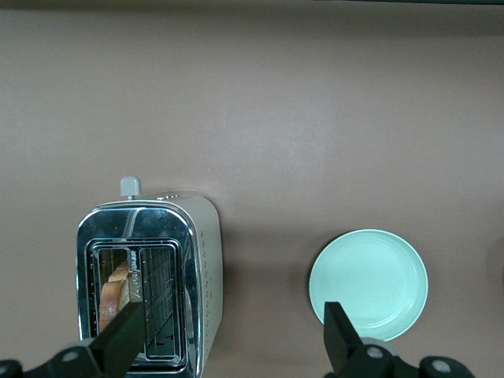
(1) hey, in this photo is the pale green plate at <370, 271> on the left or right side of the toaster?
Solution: right
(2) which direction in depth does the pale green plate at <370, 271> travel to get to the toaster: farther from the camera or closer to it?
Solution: closer
